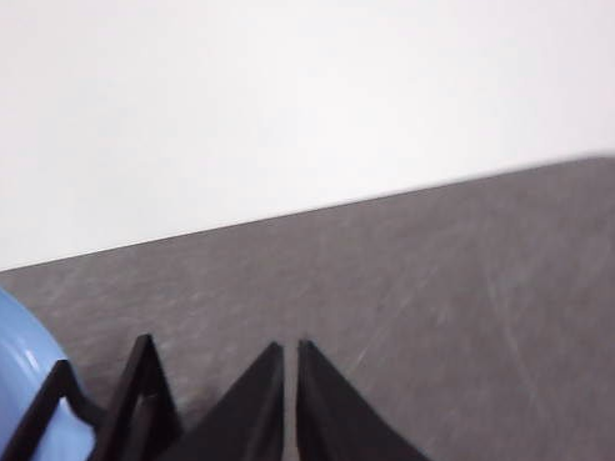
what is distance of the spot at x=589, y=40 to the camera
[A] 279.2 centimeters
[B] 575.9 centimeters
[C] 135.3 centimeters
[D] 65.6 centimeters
[D]
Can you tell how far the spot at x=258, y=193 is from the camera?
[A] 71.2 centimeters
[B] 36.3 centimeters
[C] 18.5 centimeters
[A]
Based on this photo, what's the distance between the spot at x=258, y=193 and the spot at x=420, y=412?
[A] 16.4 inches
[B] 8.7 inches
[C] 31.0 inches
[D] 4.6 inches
[A]
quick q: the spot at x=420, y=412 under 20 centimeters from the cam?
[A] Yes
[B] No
[B]
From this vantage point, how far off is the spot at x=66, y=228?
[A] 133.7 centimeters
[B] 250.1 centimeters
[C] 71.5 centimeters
[C]
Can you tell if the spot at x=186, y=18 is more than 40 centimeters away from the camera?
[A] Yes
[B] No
[A]
